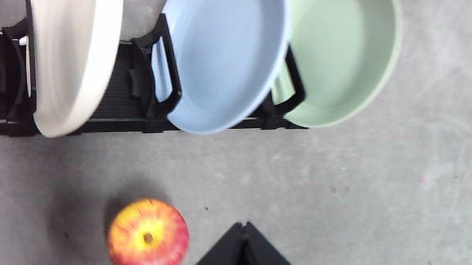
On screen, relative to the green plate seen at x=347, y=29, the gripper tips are lower.
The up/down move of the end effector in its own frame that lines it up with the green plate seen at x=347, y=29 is 2.5 in up.
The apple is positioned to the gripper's left.
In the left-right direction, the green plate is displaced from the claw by 5.0 in right.
